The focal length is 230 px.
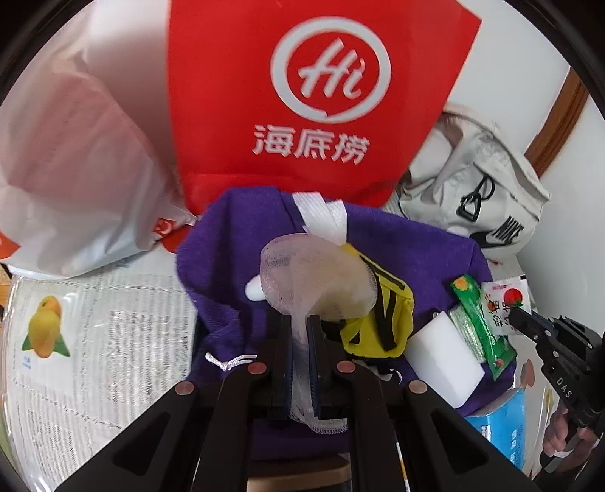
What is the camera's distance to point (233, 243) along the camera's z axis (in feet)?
0.627

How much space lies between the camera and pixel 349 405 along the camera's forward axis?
6.4cm

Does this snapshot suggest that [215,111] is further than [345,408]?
Yes

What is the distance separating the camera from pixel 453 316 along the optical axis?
0.691 ft

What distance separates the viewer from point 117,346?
13.7cm

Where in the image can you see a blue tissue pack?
[503,427]

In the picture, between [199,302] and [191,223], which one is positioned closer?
[199,302]

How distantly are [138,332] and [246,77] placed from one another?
0.205 meters

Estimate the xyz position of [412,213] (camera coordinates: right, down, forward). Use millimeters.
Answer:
(153, -67, 281)

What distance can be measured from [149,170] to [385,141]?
0.207m

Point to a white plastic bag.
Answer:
(71, 158)

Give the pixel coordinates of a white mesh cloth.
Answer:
[314, 279]

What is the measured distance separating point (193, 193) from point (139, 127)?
0.279ft

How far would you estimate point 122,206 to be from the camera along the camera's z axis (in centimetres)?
13.9

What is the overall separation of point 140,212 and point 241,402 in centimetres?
17.7

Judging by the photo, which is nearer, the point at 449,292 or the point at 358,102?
the point at 358,102

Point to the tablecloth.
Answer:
[95, 340]

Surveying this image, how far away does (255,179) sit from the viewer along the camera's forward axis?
0.644 feet

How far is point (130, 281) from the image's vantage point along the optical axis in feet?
0.548

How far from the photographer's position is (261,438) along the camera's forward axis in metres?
0.116

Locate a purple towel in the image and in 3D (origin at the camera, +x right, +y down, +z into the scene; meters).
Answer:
(234, 235), at (-0.055, -0.024, 0.193)

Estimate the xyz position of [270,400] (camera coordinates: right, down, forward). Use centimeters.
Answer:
(-0.9, 4.5, 6.7)
